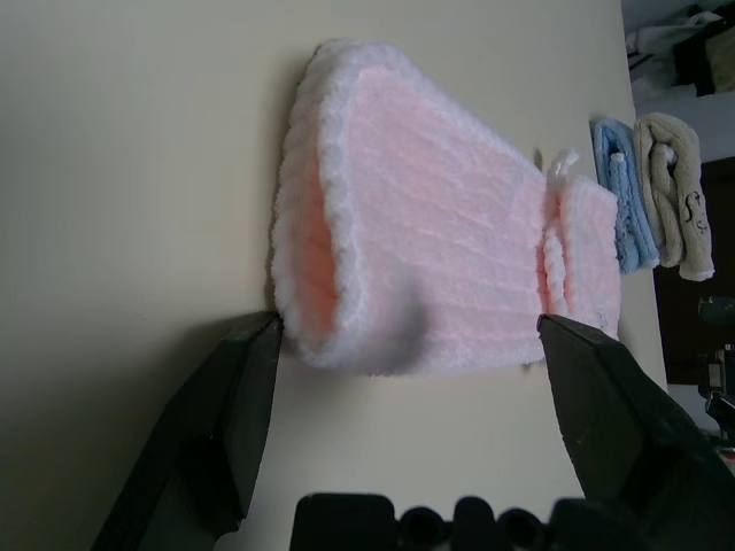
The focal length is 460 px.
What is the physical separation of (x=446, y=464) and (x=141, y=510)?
148 millimetres

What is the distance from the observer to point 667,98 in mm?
2517

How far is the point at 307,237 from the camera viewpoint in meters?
0.126

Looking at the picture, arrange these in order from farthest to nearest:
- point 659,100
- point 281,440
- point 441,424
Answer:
point 659,100, point 441,424, point 281,440

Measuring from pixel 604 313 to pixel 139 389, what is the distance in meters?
0.296

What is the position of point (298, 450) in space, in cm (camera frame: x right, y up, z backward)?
(-2.0, -4.9, -13.0)

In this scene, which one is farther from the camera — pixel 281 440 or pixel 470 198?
pixel 470 198

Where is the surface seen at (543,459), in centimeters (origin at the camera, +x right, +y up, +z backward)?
(10.8, -11.0, -27.7)

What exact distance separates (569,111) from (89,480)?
45.8cm

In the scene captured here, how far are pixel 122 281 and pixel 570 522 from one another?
3.72 inches

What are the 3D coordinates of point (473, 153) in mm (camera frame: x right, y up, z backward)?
(47, 57, -200)

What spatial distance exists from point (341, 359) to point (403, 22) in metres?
0.158

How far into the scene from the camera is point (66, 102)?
92mm

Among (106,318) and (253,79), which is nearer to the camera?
(106,318)

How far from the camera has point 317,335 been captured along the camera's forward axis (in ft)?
0.398

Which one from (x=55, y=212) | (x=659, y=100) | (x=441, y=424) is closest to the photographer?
(x=55, y=212)

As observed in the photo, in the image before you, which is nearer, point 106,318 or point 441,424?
point 106,318

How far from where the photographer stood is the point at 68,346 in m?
0.088

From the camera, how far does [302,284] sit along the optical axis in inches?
4.95

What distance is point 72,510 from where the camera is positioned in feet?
0.283

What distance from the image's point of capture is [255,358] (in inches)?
3.92

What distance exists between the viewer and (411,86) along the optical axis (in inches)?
6.33

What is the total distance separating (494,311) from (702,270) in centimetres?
38.3
